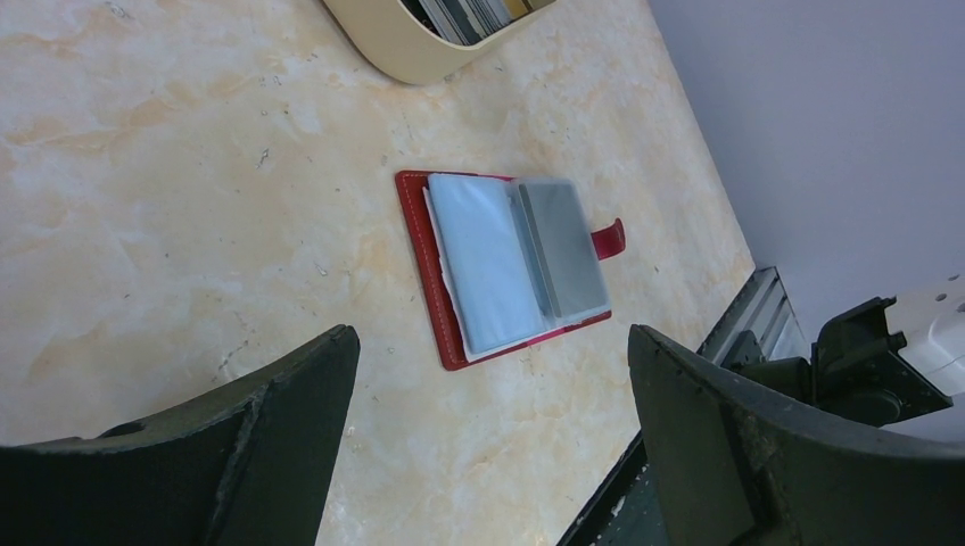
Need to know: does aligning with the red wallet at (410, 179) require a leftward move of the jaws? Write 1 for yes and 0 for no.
1
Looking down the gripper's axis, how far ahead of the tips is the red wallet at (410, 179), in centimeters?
11.8 cm
